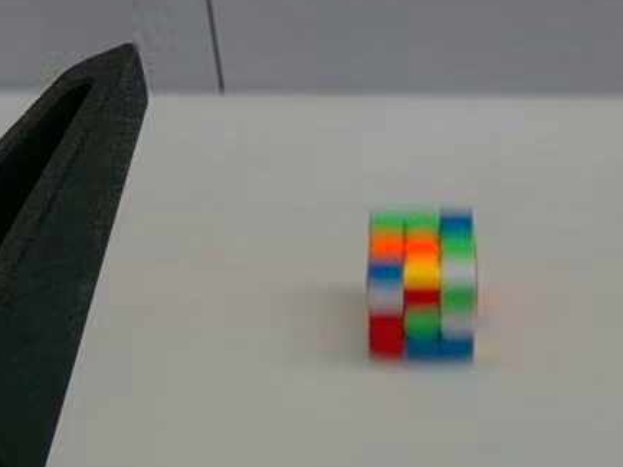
<question>gripper aperture needed for the cube at <425, 265>? Use a full sentence.</question>
<answer>The width across the cube at <425, 265> works out to 5.7 centimeters.</answer>
<question>How long is the cube at <425, 265> physically? Use a full sentence.</question>
<answer>End to end, the cube at <425, 265> spans about 8.3 centimeters.</answer>
<question>Please tell me the depth of the cube at <425, 265> as seen from the camera. Use a full sentence.</question>
<answer>The range from the camera to the cube at <425, 265> is 49.2 centimeters.</answer>
